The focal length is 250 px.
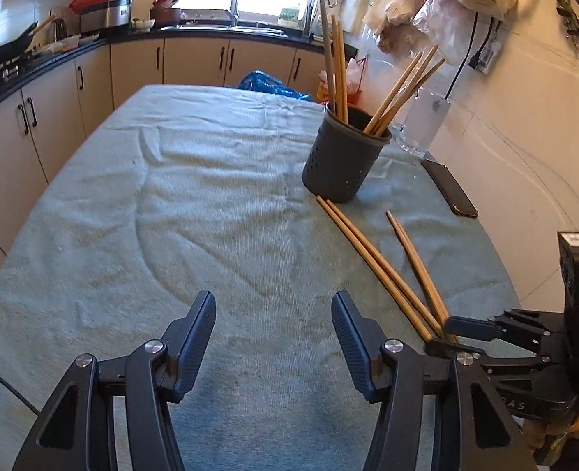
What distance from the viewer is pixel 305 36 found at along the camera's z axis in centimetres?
137.3

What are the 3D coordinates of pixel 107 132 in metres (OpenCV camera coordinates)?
(-0.282, -0.161, 0.293)

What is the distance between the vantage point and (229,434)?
0.125 meters

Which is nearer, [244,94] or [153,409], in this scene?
[153,409]

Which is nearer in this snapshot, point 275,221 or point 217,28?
point 275,221

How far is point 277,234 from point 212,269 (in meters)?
0.075

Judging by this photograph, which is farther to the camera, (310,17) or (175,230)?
(310,17)

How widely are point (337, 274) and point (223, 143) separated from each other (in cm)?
23.8

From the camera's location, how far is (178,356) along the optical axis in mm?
74

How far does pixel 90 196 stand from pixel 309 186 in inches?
10.27

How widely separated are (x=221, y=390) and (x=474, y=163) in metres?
0.727

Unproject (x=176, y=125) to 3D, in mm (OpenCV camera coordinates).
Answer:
(-176, -173, 341)

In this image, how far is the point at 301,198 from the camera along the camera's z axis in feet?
0.966

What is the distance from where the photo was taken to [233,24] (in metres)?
1.206

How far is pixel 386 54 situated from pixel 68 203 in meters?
1.220

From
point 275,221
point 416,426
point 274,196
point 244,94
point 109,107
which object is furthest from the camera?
point 109,107

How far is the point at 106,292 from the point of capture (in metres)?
0.160

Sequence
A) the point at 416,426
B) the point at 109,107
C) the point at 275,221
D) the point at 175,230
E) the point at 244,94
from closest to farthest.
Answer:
the point at 416,426, the point at 175,230, the point at 275,221, the point at 244,94, the point at 109,107

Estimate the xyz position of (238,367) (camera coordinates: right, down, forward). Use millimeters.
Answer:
(-35, 94, 159)

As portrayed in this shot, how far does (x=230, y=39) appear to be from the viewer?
1016mm

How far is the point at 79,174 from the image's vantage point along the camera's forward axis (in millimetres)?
227

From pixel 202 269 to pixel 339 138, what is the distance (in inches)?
7.28

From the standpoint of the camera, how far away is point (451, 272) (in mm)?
281
